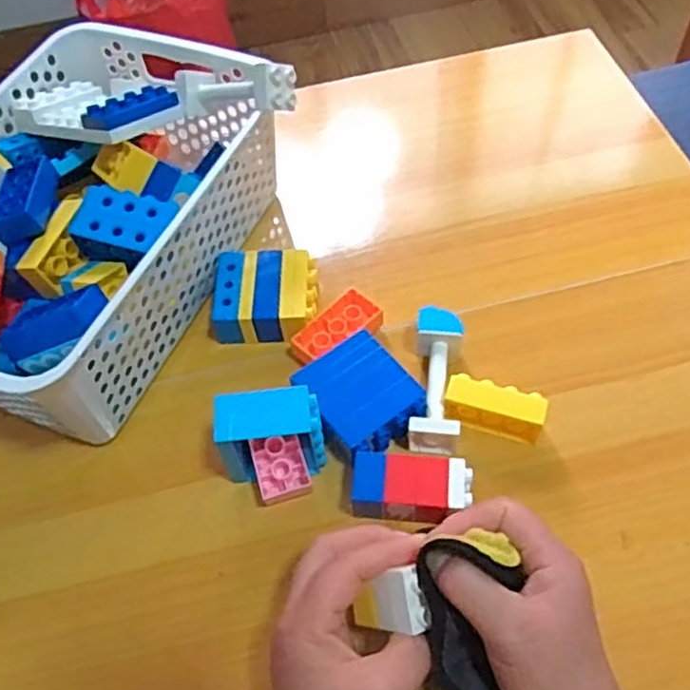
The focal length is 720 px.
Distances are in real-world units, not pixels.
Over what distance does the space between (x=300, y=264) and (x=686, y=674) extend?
13.96 inches

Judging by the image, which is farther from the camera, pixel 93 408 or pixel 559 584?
pixel 93 408

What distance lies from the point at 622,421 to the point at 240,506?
0.259 metres

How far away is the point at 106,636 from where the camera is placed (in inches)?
16.92

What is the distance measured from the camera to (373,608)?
1.257ft

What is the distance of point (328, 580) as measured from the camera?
0.367m

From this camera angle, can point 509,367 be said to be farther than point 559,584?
Yes

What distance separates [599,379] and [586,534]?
0.111 metres

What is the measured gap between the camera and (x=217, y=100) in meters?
0.551

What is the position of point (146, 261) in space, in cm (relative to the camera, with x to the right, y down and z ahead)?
(-12.6, -5.3, 45.3)

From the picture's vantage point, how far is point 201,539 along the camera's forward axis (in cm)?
45.8

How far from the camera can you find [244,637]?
0.425 m

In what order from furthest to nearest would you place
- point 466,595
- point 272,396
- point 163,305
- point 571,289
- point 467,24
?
point 467,24, point 571,289, point 163,305, point 272,396, point 466,595

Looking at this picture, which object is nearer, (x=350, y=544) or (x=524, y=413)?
(x=350, y=544)

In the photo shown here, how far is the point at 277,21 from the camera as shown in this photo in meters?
1.567

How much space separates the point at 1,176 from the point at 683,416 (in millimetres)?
504

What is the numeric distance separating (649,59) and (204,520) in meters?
1.444

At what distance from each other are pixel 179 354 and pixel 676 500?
35.5 centimetres

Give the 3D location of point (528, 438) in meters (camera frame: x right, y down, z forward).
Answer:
(0.121, 0.061, 0.475)

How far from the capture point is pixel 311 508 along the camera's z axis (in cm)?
46.4

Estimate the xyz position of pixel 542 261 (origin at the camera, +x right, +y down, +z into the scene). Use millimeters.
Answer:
(153, -65, 558)

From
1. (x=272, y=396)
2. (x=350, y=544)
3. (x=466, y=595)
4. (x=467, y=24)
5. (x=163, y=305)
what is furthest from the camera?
(x=467, y=24)

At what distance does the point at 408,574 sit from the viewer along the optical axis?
36.2 centimetres
